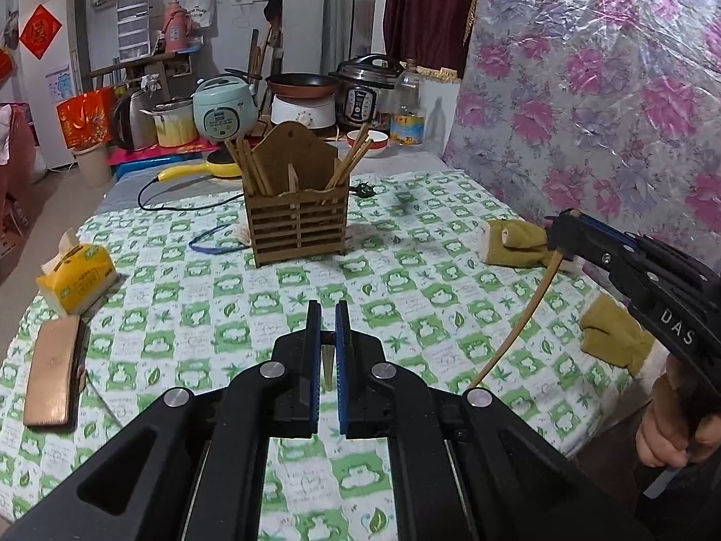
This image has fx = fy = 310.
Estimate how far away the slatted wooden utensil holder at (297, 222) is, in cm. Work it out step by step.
Real span ≈ 19.8 cm
Opposite edges: (286, 122), (306, 255)
Span in pixels = √((306 − 286)² + (255 − 122)²) = 134 px
Depth = focal length × real span / span in pixels = 310 × 19.8 / 134 = 45.8 cm
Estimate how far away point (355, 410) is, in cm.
6.8
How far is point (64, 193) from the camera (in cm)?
154.8
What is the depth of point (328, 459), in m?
0.222
